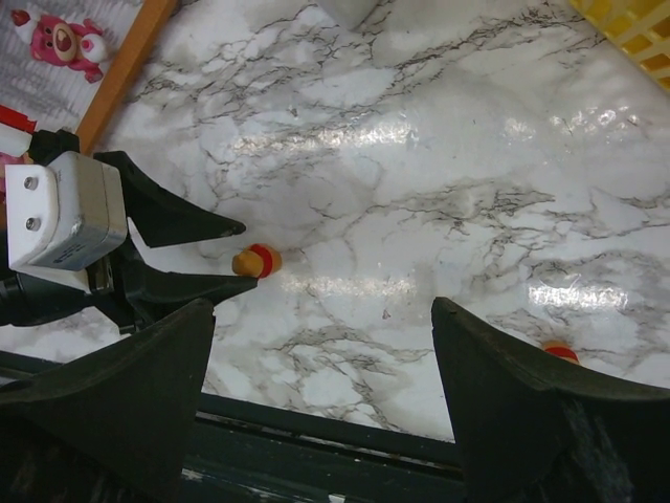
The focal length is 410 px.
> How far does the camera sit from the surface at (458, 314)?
121 mm.
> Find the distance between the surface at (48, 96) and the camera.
419 mm.
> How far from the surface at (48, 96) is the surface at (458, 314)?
483 mm.
